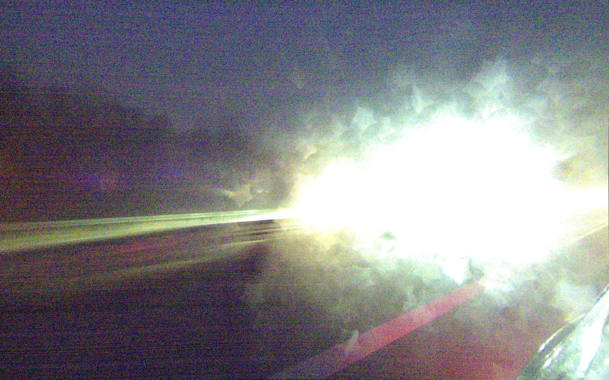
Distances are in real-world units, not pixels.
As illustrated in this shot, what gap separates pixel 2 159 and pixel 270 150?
25411mm

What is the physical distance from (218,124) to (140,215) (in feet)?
39.5

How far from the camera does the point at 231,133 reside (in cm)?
3522

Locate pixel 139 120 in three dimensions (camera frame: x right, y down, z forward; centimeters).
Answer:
(-1556, -613, 3049)

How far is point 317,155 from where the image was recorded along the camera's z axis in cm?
5288

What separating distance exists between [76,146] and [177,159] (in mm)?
8551

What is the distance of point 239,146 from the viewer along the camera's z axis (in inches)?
1433

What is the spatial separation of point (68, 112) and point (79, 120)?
107 centimetres

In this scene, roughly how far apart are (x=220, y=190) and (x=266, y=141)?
9.12 metres

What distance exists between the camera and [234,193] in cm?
3575

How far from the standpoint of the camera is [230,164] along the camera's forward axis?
35.7m

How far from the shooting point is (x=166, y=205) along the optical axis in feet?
94.6

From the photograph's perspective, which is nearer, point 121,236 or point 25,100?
point 121,236

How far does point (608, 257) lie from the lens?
21.9 feet

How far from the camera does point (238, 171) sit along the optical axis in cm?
3751

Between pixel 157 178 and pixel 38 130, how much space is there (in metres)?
9.42

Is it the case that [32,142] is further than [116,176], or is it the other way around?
[116,176]

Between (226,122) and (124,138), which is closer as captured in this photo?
(124,138)

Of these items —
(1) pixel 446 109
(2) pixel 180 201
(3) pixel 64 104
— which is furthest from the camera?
(2) pixel 180 201

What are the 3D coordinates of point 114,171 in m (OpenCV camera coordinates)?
(-14.40, -1.10, 24.30)

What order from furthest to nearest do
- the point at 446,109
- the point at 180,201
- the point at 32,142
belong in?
1. the point at 180,201
2. the point at 32,142
3. the point at 446,109

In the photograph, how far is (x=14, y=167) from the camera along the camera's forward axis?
21.5m

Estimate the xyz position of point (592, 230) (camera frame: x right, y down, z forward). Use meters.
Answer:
(10.23, 1.49, 11.01)
